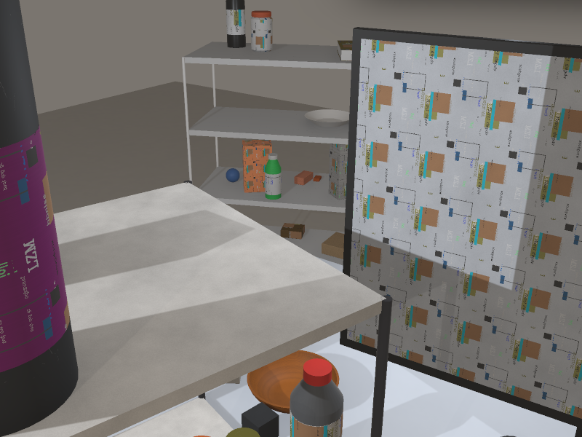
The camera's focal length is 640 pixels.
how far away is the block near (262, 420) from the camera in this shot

74.0 centimeters

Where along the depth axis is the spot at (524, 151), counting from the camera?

54.3 centimeters

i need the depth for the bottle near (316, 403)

66.1 centimeters

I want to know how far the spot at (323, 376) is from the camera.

65.7 centimeters

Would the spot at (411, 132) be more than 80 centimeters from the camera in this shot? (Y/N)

N

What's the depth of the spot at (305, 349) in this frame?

92.0 centimeters

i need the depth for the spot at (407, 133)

59.4 centimeters

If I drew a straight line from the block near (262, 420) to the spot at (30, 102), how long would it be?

52.4 centimeters

